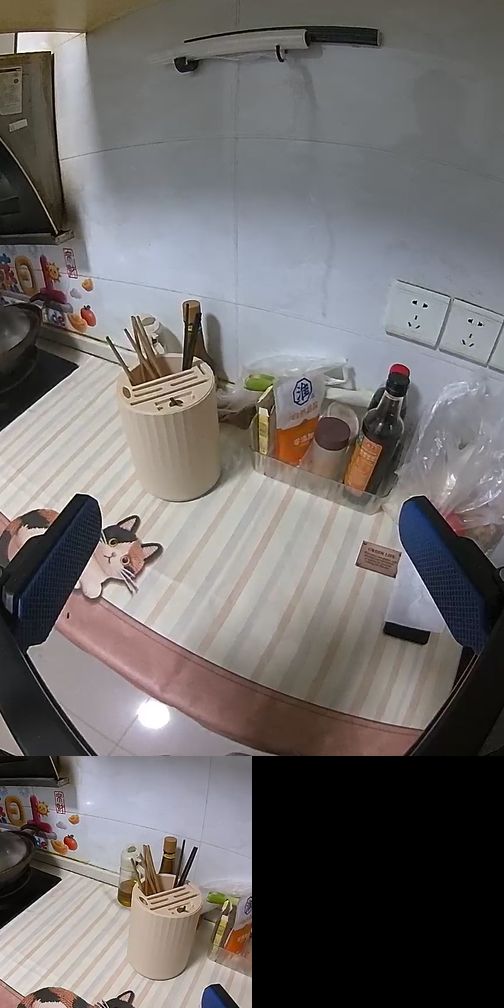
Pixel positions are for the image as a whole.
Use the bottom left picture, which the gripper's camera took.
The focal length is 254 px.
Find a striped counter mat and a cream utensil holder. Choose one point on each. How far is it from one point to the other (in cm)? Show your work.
Striped counter mat: pixel (52, 929), depth ≈ 68.7 cm
Cream utensil holder: pixel (163, 929), depth ≈ 44.9 cm
Gap in the image plane ≈ 24.2 cm
Depth gap = 68.7 − 44.9 = 23.8 cm
Straight-line distance = √(gap in the image plane² + depth gap²) = √(24.2² + 23.8²) = 33.9 cm
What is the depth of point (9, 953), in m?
0.62
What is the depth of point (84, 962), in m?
0.60
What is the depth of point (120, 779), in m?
0.59
